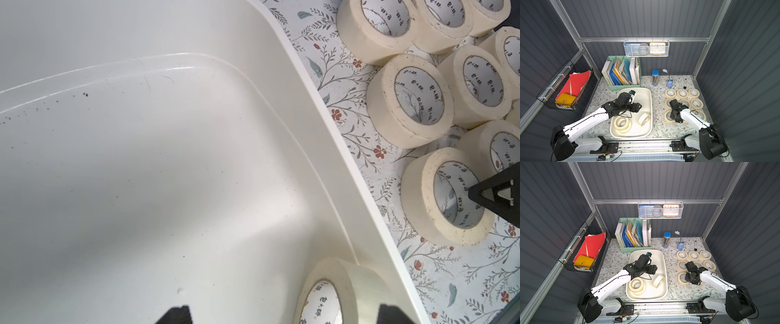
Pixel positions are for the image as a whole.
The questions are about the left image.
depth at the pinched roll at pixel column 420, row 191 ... 11.3 in.
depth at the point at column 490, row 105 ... 14.0 in.
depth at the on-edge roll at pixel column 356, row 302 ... 6.0 in.
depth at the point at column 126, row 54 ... 10.3 in.
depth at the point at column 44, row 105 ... 10.0 in.
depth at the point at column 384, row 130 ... 12.6 in.
